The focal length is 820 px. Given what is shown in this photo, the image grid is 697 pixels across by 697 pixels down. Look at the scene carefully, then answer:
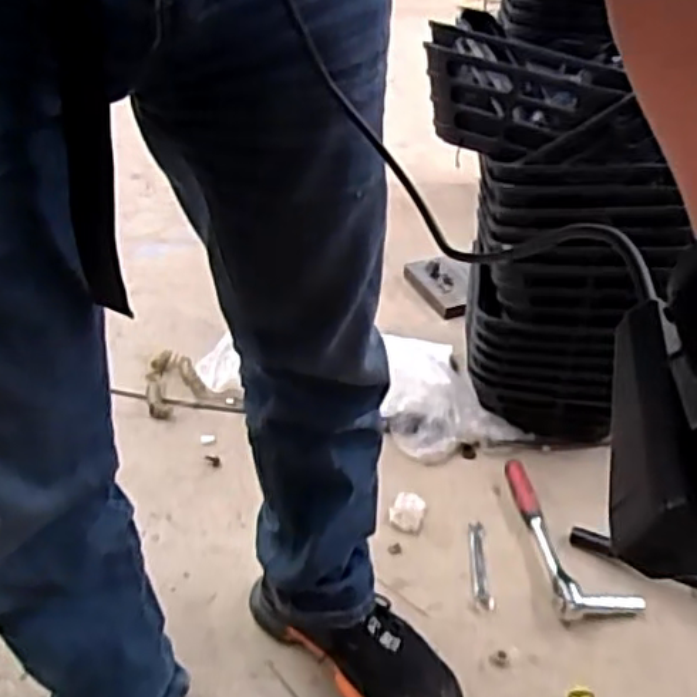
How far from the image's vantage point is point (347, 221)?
1.905 feet

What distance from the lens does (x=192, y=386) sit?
1277 millimetres

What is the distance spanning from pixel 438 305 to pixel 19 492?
1046mm

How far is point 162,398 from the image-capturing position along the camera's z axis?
124.4 centimetres

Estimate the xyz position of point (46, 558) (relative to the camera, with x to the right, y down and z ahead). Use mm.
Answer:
(-196, 136, 526)

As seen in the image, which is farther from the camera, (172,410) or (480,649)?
(172,410)

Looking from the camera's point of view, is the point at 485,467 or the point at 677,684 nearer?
the point at 677,684

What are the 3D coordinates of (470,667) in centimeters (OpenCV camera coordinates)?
(13.7, 36.0, 94.0)

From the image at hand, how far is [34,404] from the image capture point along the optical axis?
47.4 centimetres

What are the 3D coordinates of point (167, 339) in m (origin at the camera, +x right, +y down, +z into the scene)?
(-0.300, -0.015, 1.339)

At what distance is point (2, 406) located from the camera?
46.7 cm

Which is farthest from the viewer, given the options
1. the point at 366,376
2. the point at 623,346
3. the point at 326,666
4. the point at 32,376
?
the point at 326,666

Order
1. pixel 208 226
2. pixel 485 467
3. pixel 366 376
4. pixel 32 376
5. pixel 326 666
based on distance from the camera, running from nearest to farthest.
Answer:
pixel 32 376
pixel 208 226
pixel 366 376
pixel 326 666
pixel 485 467

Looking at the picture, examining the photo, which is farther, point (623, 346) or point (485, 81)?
point (485, 81)

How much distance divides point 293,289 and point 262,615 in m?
0.495

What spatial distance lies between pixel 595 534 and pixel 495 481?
15.0cm

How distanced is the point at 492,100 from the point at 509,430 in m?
0.469

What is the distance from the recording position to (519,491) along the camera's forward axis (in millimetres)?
1137

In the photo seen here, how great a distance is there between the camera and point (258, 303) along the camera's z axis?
2.068 feet

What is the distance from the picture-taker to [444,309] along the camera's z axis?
1.467 m

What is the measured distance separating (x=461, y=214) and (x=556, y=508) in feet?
3.005

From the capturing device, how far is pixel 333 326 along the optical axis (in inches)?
25.05

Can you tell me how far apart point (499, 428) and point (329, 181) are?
0.726 m
